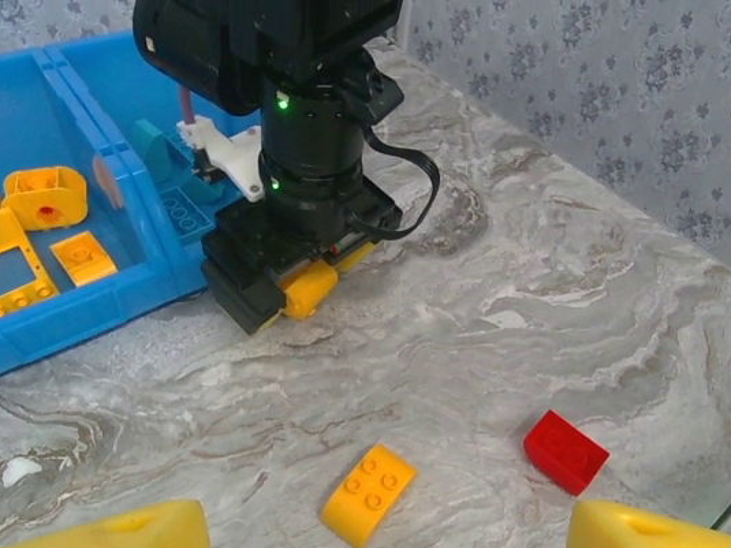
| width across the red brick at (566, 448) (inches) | 2 |
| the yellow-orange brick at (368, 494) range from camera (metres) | 0.32 |
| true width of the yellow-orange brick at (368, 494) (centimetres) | 3 |
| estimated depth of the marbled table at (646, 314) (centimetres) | 46 |
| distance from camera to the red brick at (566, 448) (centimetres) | 35 |
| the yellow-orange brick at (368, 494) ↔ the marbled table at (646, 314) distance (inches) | 12 |
